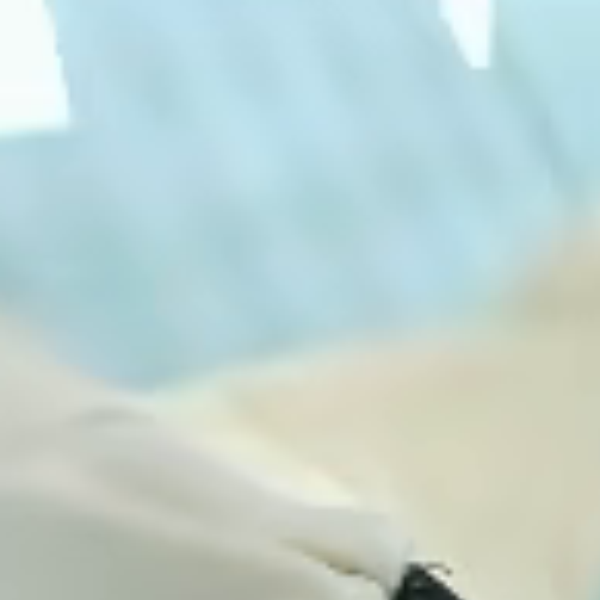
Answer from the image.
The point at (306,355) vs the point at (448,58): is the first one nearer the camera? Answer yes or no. yes
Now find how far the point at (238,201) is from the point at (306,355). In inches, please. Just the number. 3.7
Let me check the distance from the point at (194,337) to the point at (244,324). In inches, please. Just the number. 1.3
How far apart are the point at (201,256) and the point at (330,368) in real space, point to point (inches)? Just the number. 3.5
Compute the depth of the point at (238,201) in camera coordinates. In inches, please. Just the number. 31.4
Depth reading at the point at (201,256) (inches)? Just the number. 30.0
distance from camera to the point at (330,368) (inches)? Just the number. 30.6
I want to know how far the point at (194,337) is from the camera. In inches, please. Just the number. 28.9
